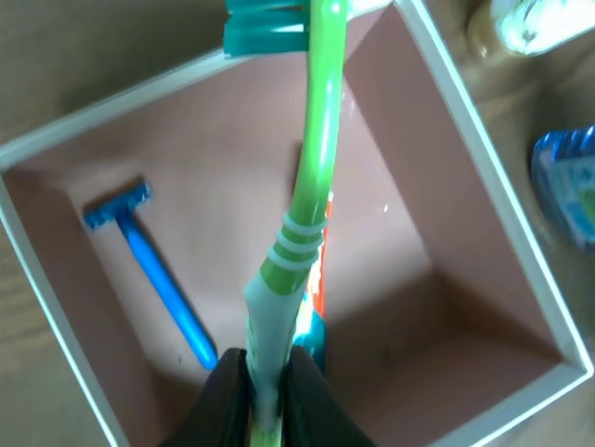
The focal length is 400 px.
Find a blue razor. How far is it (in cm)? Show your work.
Pixel: (114, 210)
Edges: (113, 199), (206, 367)
Size in pixels = √((206 - 113)² + (367 - 199)²) = 192 px
True size ≈ 11.3 cm
Depth = focal length × true size / size in pixels = 400 × 11.3 / 192 = 23.5 cm
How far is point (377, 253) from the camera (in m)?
0.257
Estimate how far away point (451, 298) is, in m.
0.255
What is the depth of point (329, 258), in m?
0.253
